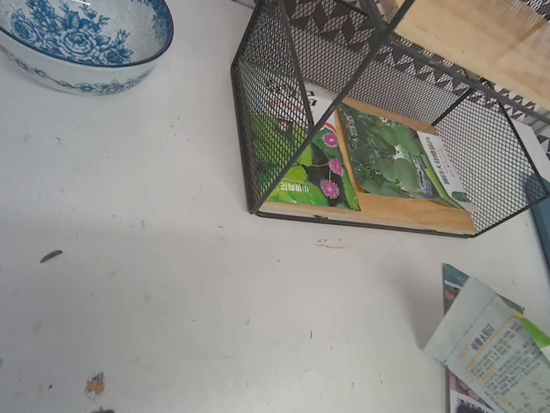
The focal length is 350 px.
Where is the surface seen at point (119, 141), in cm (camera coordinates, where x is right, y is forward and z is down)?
(-11.6, 25.6, -4.5)

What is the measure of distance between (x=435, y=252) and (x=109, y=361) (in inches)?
13.63

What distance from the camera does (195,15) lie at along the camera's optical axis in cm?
36.7

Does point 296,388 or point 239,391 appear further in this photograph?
point 296,388

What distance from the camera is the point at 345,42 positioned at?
20.44 inches

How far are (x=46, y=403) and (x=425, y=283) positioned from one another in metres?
0.334

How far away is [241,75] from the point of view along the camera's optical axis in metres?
0.341

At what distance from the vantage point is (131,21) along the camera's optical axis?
26.8cm

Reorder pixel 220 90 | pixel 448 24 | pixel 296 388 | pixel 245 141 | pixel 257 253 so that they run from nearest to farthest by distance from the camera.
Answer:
pixel 448 24 → pixel 296 388 → pixel 257 253 → pixel 245 141 → pixel 220 90

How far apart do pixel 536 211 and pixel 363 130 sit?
36.1cm

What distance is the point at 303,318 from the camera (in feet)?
0.885

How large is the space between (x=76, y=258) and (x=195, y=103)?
166 mm

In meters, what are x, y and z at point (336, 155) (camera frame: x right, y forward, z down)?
(0.063, 0.361, -0.048)

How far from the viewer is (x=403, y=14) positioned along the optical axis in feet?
0.607

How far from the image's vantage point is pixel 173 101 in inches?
11.84

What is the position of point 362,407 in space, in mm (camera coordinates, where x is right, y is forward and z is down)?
(64, 261, 139)

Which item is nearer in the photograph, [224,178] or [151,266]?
[151,266]

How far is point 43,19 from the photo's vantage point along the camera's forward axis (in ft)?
0.802

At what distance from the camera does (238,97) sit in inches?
13.26

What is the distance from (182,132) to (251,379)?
0.187 m

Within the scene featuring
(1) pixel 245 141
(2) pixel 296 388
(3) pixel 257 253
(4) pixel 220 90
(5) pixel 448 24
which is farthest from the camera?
(4) pixel 220 90

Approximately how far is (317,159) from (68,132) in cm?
21.3

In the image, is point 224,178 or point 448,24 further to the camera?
point 224,178
